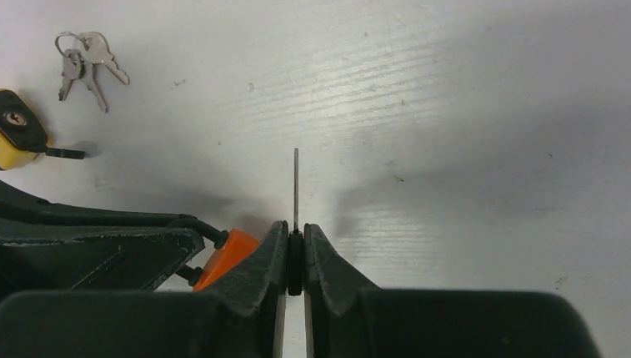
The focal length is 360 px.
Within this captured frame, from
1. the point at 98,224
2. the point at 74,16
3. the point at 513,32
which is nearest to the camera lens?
the point at 513,32

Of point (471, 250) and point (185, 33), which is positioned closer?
point (471, 250)

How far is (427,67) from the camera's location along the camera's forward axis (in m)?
0.165

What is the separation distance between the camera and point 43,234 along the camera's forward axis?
15.1 cm

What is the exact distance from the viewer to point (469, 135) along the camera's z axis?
0.546 ft

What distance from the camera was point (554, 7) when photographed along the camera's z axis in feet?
0.476

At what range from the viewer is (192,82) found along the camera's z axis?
0.679 ft

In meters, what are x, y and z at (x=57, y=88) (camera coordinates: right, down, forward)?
(-0.180, -0.063, 0.244)

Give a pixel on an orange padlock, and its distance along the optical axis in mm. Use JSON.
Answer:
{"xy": [227, 250], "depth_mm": 199}

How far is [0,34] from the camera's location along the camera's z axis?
0.819ft

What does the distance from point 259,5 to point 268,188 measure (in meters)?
0.096

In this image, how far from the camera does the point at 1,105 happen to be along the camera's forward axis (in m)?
0.238

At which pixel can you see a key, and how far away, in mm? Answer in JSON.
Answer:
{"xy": [295, 185], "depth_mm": 201}

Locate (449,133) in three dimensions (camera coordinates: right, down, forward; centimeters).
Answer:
(6.2, -2.1, 16.9)

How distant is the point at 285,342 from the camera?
9.10 inches

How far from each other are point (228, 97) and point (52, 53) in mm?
140

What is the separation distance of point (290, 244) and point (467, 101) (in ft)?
0.333

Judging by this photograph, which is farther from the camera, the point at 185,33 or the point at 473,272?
the point at 185,33

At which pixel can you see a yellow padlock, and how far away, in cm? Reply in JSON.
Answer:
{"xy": [6, 128], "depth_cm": 23.5}

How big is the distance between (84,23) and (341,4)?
0.167 m
